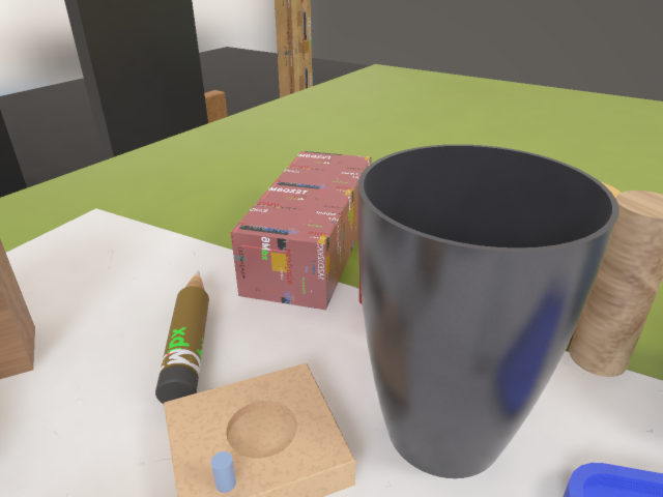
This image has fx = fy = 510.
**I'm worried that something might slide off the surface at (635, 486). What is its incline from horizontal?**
Around 89°

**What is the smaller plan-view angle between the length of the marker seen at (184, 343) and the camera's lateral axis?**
Around 83°

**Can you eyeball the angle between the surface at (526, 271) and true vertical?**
Around 1°

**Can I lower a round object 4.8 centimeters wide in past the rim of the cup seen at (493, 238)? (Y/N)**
Y

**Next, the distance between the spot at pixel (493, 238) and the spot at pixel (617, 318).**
Around 7.8 centimeters

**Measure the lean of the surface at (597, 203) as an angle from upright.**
Around 1°

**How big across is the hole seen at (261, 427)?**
Around 2.9 centimeters

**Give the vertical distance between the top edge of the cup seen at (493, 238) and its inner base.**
Around 11.4 centimeters

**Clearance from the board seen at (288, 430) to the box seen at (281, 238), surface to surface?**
Around 6.0 centimeters

